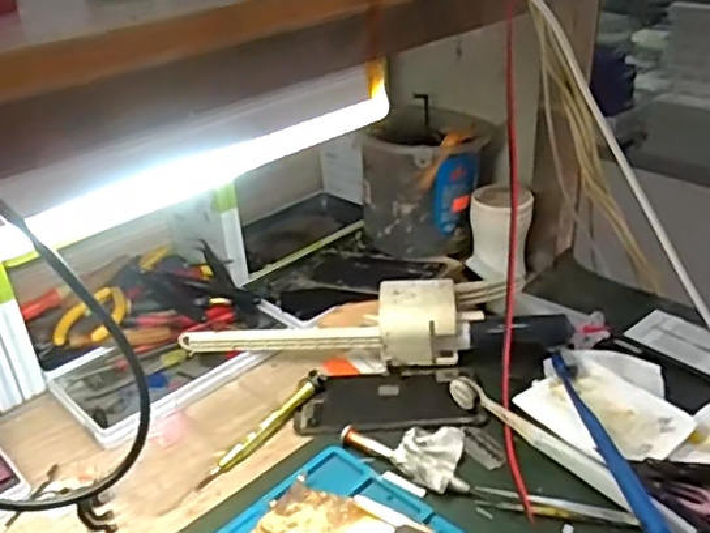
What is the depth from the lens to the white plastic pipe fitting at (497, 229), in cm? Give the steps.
Edge pixels: (504, 184), (493, 279)
Physical size parallel to the image plane ≈ 8.8 cm
Apparent size = √((504 - 493)² + (279 - 184)²) = 96 px
Focal length ≈ 730 px
Distance from the camera = focal length × physical size / apparent size = 730 × 8.8 / 96 = 66.9 cm
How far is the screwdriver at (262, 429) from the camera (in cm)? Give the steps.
Edge pixels: (198, 490), (320, 372)
Physical size parallel to the image plane ≈ 12.2 cm
Apparent size = √((320 - 198)² + (490 - 372)²) = 170 px
Distance from the camera = focal length × physical size / apparent size = 730 × 12.2 / 170 = 52.4 cm
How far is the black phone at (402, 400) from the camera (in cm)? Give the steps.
Edge pixels: (293, 422), (481, 409)
Physical size parallel to the image plane ≈ 14.1 cm
Apparent size = √((481 - 293)² + (422 - 409)²) = 188 px
Distance from the camera = focal length × physical size / apparent size = 730 × 14.1 / 188 = 54.8 cm
